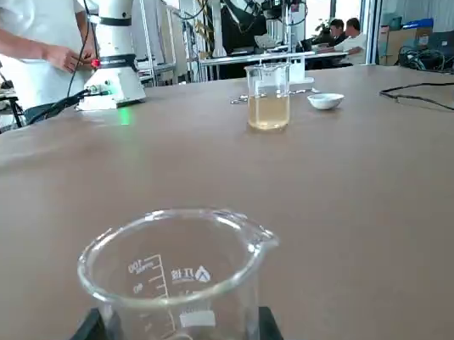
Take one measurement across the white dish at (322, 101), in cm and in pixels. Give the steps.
True span ≈ 5.7 cm
Opposite edges: (310, 101), (340, 101)
Apparent span = 340 - 310 = 30 px
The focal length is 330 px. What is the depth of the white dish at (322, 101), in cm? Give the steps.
Depth = focal length × true span / apparent span = 330 × 5.7 / 30 = 62.7 cm
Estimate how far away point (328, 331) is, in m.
0.158
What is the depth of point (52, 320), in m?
0.184
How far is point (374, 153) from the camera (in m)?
0.391
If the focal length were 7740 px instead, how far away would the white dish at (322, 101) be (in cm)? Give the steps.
Depth = focal length × true span / apparent span = 7740 × 5.7 / 30 = 1470.6 cm
